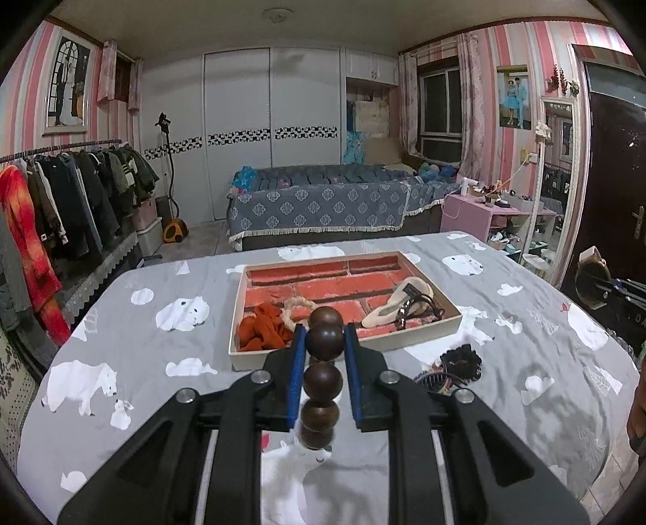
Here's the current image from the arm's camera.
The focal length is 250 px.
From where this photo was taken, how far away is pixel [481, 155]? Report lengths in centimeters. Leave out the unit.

197.9

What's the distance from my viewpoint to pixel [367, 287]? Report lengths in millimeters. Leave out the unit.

459

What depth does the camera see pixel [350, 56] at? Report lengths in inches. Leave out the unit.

106.4

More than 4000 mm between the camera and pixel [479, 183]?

No.

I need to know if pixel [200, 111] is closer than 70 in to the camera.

No.

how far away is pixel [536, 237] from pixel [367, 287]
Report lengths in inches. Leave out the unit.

95.9

